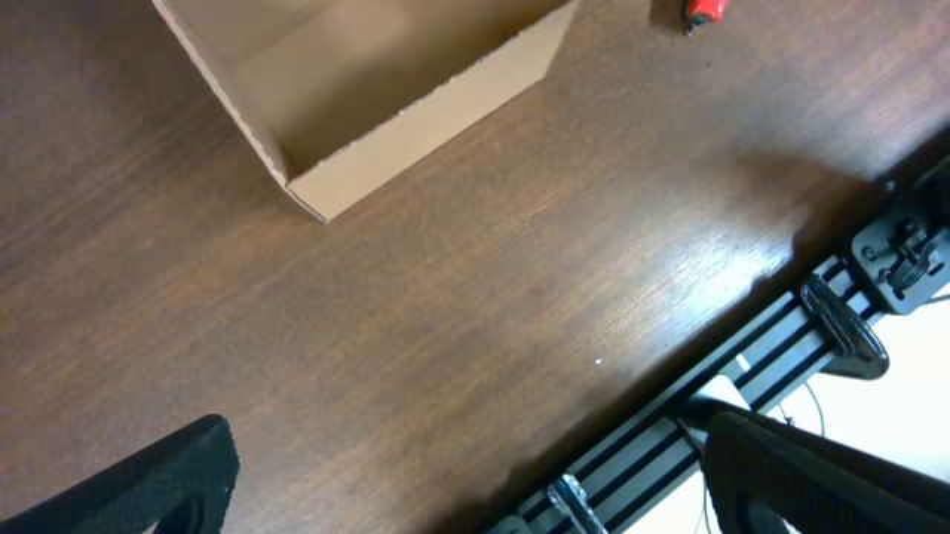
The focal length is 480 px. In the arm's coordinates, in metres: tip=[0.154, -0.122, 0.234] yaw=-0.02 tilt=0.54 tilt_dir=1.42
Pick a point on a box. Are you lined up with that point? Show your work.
Box: pixel (354, 80)
Spot straight below the gripper: (445, 340)
Error right in the image ≈ -0.070 m
Error up in the image ≈ 0.186 m
Image right, in the arm's axes = (cos(yaw), sin(yaw)) = (cos(-0.02), sin(-0.02)) = (1.000, -0.020)
Image up, in the arm's axes = (-sin(yaw), cos(yaw)) = (0.020, 1.000)
Move = error right × image right + error up × image up = -0.070 × (1.000, -0.020) + 0.186 × (0.020, 1.000) = (-0.066, 0.187) m
Goal = tip + move = (0.154, -0.122) + (-0.066, 0.187) = (0.088, 0.065) m
Distance to move = √((-0.066)² + 0.187²) = 0.198 m
Lined up (within 0.02 m)? 0.198 ≥ 0.02, so no
